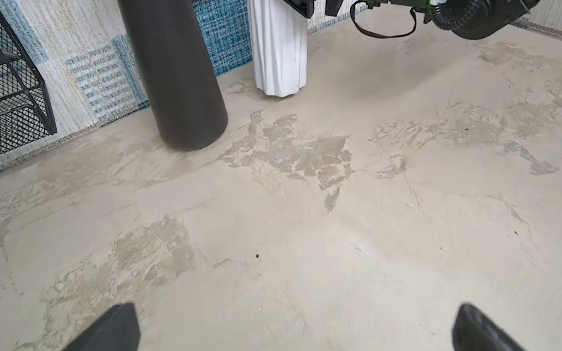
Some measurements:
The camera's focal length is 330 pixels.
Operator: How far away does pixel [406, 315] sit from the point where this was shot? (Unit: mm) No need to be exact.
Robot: 292
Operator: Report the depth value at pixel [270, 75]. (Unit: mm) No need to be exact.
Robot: 476
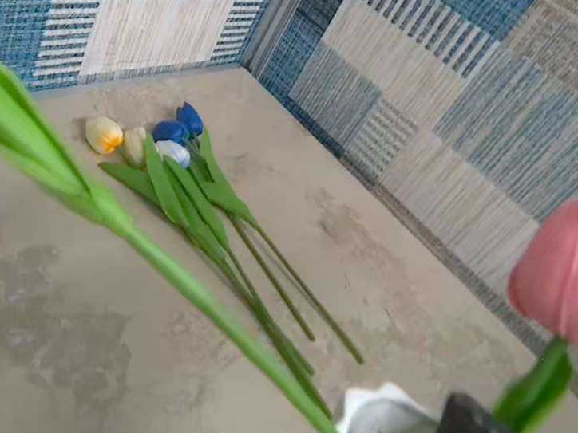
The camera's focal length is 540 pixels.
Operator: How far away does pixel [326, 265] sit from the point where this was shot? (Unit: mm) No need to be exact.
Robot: 660
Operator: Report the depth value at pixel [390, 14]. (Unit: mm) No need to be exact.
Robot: 793
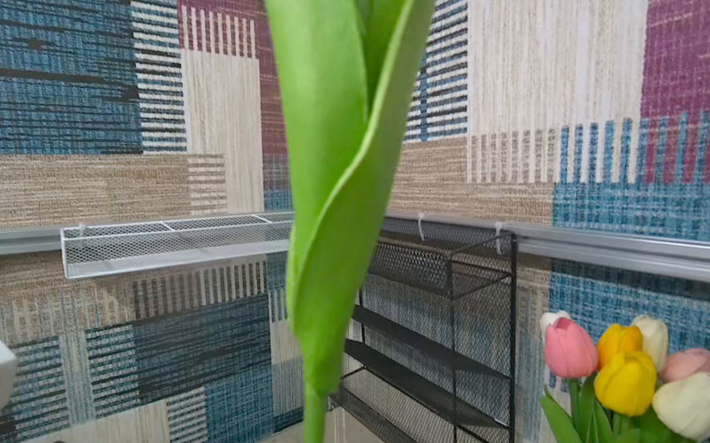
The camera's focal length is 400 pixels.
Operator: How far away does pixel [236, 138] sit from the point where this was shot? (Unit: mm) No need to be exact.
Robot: 711
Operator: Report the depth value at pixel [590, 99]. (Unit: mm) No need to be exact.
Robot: 478
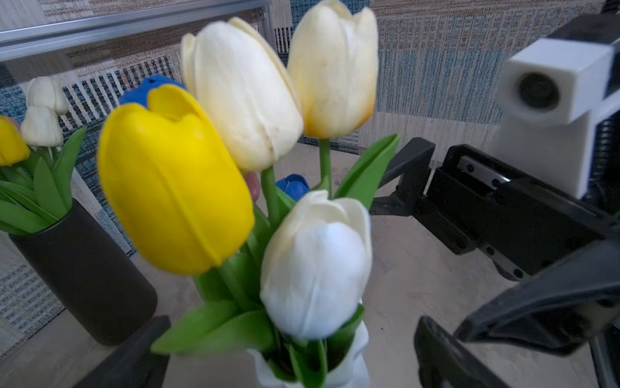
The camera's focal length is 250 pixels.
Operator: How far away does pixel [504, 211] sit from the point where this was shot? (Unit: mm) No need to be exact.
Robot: 178
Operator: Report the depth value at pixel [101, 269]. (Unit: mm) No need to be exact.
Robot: 321
